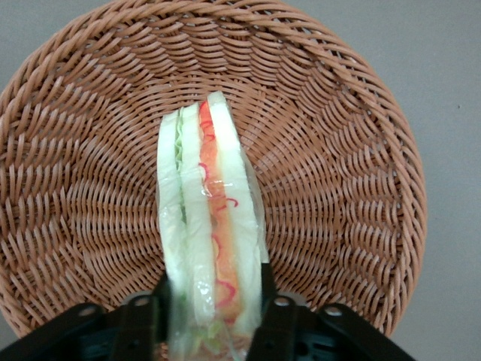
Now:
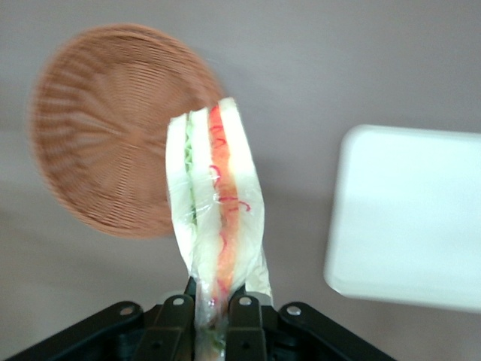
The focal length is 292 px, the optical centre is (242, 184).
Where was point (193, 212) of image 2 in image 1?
moved
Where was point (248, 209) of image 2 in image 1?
moved
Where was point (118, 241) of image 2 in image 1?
out of view
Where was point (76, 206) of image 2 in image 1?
hidden
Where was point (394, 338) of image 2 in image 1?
out of view
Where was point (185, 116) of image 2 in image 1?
moved
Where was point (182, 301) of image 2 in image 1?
on the gripper
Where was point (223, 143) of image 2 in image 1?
moved
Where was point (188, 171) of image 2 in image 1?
moved
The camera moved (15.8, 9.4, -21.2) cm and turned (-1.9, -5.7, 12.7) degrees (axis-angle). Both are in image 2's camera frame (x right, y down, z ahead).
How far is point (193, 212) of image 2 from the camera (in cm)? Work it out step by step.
Match in image 1: it moved, so can't triangulate
Estimated depth: about 15.8 cm
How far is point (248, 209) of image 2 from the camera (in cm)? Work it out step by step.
Match in image 1: it moved, so can't triangulate
Estimated depth: about 15.5 cm
